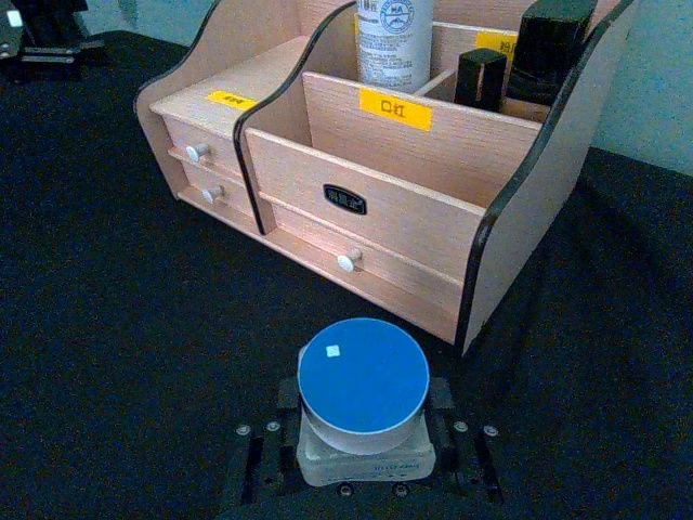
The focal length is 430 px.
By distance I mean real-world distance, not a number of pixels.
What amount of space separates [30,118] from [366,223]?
0.523 meters

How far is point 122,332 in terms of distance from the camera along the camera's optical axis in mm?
276

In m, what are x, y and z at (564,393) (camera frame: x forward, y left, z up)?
(0.218, -0.114, -0.069)

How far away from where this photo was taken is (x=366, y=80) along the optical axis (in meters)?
0.273

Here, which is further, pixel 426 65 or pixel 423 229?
pixel 426 65

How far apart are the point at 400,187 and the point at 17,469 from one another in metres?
0.243

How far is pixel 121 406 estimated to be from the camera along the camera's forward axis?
239 millimetres

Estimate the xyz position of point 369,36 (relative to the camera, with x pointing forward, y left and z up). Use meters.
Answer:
(0.249, -0.015, 0.131)

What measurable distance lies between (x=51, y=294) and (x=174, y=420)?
15.5cm

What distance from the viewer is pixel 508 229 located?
20.3 centimetres

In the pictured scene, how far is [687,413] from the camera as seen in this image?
0.205m

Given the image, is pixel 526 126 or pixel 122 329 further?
pixel 122 329

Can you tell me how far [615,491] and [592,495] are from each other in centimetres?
1.0

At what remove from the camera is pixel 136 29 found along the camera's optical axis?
2.501ft

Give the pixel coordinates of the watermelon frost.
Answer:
(363,378)

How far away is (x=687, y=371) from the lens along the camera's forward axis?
0.721ft

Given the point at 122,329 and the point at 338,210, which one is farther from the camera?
the point at 122,329

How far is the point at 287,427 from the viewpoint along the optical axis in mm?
139
